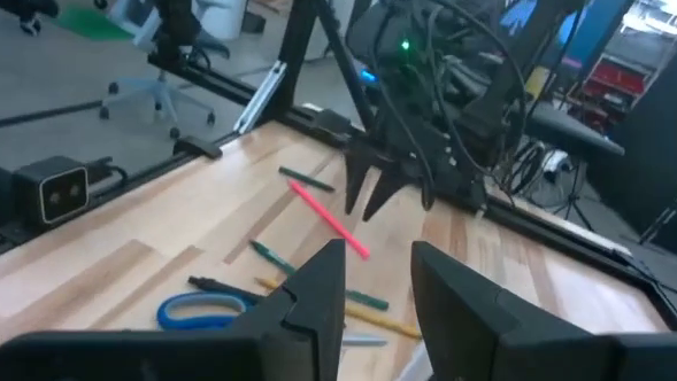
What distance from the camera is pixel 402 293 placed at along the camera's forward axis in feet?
1.366

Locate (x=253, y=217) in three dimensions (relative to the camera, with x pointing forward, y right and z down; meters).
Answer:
(0.440, -0.100, 0.032)

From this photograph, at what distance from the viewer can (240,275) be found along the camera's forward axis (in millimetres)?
357

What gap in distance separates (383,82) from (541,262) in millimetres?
417

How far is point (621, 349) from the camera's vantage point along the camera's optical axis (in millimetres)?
35

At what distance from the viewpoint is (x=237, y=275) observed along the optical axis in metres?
0.355

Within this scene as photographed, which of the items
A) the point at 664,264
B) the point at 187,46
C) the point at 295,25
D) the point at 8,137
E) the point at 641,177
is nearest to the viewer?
the point at 295,25

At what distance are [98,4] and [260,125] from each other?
4046 millimetres

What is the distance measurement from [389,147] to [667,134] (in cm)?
427.8

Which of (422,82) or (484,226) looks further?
(484,226)

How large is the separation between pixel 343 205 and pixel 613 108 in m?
5.055

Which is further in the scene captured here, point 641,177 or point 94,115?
point 641,177

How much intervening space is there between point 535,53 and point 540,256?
32.2 cm

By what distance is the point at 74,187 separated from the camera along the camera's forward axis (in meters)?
0.330

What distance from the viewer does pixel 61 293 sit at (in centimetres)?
28.0

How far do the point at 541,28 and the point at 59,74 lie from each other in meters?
2.764

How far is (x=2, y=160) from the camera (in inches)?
61.36

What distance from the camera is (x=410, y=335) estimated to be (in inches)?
14.41

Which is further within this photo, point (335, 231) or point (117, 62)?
point (117, 62)

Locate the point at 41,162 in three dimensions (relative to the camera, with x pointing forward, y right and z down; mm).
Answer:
(317, -252, -24)

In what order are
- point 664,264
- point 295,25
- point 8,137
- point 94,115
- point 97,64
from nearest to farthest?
point 295,25
point 8,137
point 94,115
point 97,64
point 664,264

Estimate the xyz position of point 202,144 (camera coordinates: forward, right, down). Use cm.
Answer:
(52.5, -19.0, -6.5)

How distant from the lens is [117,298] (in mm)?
292
